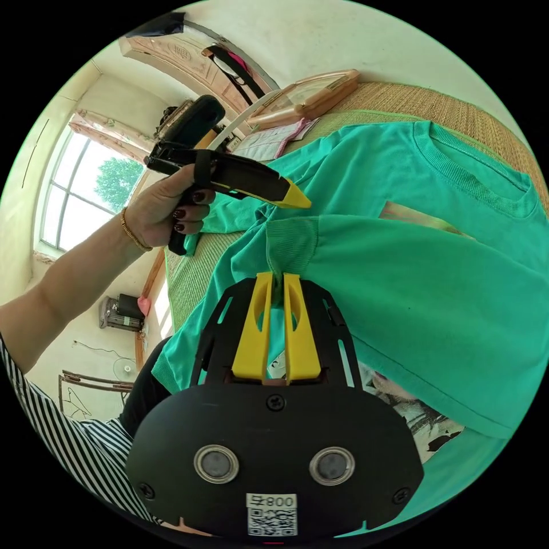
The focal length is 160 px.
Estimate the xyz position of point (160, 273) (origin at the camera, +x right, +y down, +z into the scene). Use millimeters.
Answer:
(-2010, -88, 2366)

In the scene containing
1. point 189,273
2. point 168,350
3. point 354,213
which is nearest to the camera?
point 354,213

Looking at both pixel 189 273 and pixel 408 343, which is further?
pixel 189 273

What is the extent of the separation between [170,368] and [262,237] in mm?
292

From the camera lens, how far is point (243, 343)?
6.9cm

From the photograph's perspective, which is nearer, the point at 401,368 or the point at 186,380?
the point at 401,368

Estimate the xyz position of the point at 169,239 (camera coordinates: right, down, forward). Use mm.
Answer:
(-118, -44, 152)

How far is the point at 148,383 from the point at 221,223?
379mm

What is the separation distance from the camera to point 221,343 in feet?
0.225

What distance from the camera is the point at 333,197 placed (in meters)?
0.170

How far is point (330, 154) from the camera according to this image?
170 mm

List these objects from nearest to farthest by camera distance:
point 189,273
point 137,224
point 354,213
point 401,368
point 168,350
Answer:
point 401,368
point 137,224
point 354,213
point 168,350
point 189,273

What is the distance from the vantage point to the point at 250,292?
9.8cm

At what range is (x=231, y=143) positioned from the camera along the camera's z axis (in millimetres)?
1284

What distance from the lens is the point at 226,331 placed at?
75 mm

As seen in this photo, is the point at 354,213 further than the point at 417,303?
Yes

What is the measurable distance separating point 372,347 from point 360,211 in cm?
13.8

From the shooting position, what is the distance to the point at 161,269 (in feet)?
7.840

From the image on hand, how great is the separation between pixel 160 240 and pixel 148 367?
1.036 ft

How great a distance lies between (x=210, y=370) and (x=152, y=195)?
0.148 meters

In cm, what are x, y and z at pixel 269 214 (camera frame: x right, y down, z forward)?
(-0.9, -8.1, 19.4)

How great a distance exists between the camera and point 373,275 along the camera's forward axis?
0.126 metres

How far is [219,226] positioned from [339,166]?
23.9 cm
